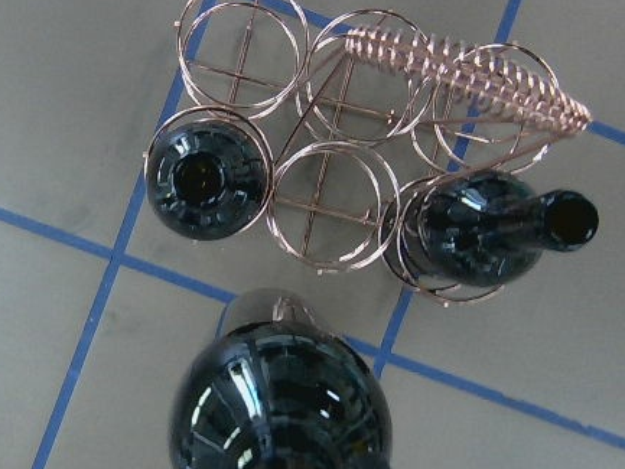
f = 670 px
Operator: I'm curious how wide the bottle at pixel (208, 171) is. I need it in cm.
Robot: Around 7.3 cm
